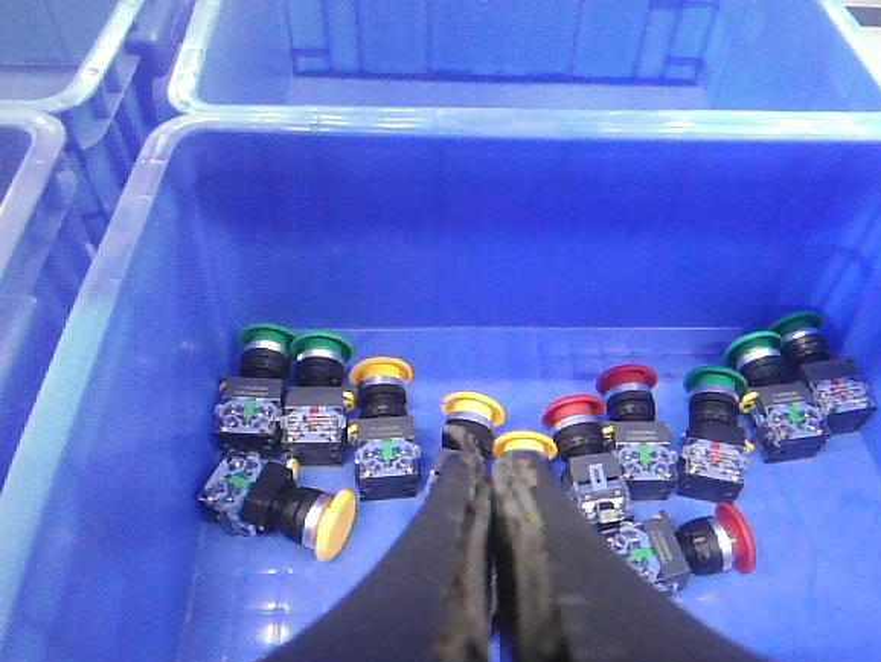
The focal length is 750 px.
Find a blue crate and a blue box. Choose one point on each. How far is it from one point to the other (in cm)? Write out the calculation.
Blue crate: pixel (607, 67), depth ≈ 72.4 cm
Blue box: pixel (520, 267), depth ≈ 46.9 cm
Difference across the image ≈ 23.4 cm
Depth difference = 72.4 − 46.9 = 25.5 cm
Distance = √(difference across the image² + depth difference²) = √(23.4² + 25.5²) = 34.6 cm
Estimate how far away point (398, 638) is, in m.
0.066
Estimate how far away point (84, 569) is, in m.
0.275
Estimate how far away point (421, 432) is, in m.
0.459
